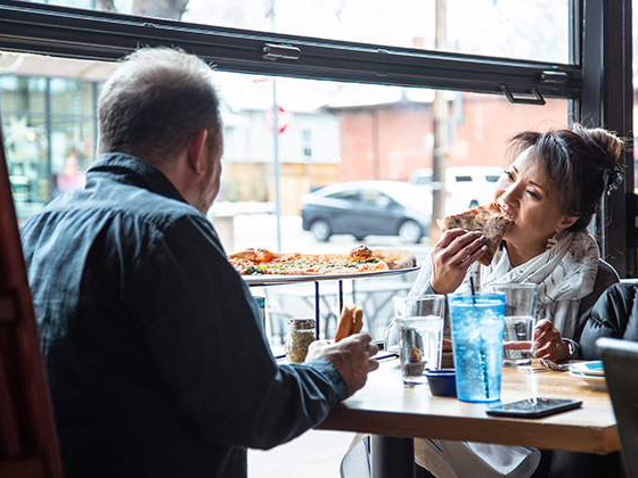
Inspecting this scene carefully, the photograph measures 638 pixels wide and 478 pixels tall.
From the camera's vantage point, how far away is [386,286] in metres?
4.37

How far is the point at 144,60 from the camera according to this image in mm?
1390

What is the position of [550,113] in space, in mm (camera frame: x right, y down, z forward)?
(955, -518, 3151)

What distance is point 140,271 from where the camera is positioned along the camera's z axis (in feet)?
3.89

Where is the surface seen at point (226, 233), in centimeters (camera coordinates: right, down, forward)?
(-33, -2, 278)

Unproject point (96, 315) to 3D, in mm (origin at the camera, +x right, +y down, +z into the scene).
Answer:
(-348, 120, 1217)

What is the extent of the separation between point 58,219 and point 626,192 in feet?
8.22

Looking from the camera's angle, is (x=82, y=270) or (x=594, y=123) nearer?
(x=82, y=270)

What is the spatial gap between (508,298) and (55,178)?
1.46m

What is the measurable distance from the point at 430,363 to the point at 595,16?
2.08 meters

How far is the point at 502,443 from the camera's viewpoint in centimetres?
123

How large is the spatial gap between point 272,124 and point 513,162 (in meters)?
0.83

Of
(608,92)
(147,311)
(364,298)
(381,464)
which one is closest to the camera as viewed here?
(147,311)

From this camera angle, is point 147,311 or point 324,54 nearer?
point 147,311

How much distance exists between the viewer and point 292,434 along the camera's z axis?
125 cm

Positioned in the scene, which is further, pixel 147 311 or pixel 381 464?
pixel 381 464

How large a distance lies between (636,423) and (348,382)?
1.76 ft

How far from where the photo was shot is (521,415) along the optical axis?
4.04 feet

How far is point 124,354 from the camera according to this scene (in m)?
1.22

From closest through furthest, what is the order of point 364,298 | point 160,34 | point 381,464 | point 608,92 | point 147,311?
point 147,311
point 381,464
point 160,34
point 608,92
point 364,298

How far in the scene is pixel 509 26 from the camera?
307 cm

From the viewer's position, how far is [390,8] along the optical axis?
2750 mm

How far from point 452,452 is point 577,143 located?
106 centimetres
